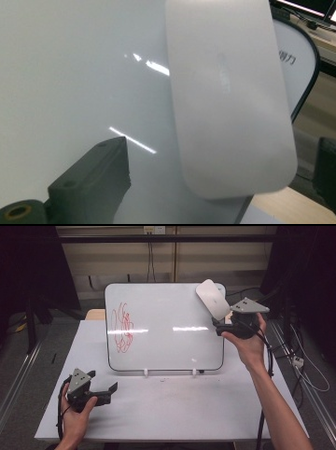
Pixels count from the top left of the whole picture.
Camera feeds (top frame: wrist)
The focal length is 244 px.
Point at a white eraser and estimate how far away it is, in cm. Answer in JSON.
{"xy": [226, 101], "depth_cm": 14.6}
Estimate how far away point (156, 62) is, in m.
0.174
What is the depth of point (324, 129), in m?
1.416
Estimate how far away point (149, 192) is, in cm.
16.1
